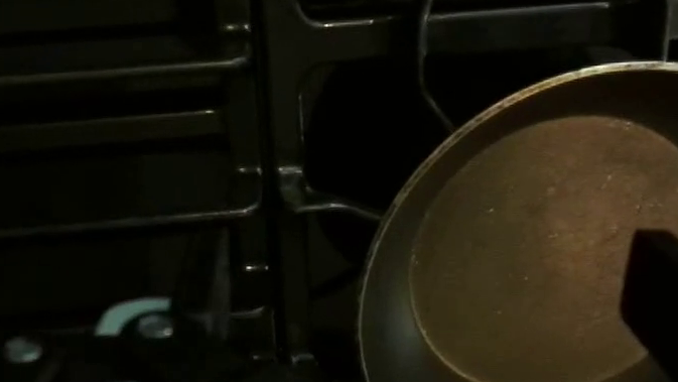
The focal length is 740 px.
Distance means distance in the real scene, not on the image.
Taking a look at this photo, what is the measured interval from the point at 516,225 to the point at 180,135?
154 millimetres

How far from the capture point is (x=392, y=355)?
1.055ft

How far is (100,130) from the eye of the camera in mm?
325

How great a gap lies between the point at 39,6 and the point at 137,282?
14.1cm

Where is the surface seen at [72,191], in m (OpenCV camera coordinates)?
(-0.126, 0.000, 0.338)

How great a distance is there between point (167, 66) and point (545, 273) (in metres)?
0.190

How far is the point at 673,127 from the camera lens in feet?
1.029

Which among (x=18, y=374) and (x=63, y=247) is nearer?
(x=18, y=374)

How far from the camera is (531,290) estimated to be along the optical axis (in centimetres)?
34.2

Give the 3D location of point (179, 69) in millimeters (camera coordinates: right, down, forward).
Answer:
(-68, -52, 307)

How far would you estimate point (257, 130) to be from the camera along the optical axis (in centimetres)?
33.3

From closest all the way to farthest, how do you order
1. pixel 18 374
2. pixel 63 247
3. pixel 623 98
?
pixel 18 374, pixel 623 98, pixel 63 247

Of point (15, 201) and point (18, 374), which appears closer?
point (18, 374)

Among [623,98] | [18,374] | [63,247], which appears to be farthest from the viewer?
[63,247]

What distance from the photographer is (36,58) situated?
1.025 feet

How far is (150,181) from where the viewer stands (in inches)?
13.46

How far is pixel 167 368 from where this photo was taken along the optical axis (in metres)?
0.105

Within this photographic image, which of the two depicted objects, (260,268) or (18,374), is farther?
(260,268)

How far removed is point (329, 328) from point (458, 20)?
0.163 metres

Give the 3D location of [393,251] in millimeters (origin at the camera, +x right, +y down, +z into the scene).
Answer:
(21, 24, 302)

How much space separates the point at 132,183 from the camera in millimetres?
341

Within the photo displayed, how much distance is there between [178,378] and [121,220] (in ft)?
0.723

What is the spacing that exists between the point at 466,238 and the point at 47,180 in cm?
19.2
